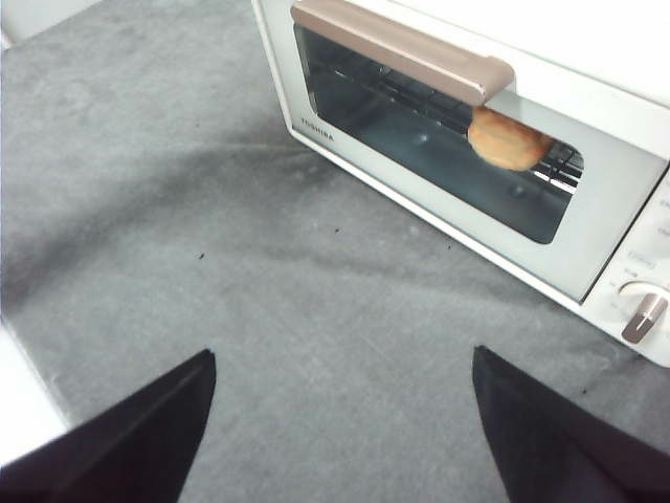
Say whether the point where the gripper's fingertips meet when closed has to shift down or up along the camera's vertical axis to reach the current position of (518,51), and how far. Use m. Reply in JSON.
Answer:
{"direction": "up", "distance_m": 0.123}

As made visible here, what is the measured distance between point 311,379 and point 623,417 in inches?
8.35

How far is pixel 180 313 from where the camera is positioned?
1.287 ft

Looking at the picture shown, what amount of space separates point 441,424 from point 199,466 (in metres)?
0.168

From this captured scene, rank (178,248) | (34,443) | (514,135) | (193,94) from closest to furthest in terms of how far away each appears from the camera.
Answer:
(514,135) < (34,443) < (178,248) < (193,94)

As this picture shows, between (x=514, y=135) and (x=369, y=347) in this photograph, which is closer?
(x=514, y=135)

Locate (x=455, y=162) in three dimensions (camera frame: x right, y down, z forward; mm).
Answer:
(96, -74, 402)

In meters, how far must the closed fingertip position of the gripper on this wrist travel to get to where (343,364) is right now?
0.237

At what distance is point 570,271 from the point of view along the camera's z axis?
305mm

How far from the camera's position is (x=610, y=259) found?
27.1 cm

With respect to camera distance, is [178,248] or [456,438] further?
[178,248]

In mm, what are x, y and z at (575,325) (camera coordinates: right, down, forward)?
(171, 56, 351)

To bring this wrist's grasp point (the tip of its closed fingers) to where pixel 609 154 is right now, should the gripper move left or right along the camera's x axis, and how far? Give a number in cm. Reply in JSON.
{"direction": "right", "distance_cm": 12.6}

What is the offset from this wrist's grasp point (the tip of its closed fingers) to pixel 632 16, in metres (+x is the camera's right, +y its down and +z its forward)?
(0.117, -0.125, 0.069)

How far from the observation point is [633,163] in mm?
220

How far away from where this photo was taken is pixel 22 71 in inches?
24.38

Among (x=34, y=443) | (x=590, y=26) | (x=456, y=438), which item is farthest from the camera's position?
(x=34, y=443)

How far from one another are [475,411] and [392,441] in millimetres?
61

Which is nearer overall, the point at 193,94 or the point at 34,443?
the point at 34,443

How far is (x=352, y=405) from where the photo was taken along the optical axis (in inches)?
13.25

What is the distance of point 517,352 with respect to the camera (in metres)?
0.345

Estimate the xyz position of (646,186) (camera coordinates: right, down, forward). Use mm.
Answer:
(142, -30, 222)

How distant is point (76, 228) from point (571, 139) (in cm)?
43.2

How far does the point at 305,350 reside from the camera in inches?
14.29

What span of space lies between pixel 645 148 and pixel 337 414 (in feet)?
0.806

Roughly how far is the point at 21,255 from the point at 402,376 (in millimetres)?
371

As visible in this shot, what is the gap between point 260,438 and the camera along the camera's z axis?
0.330 meters
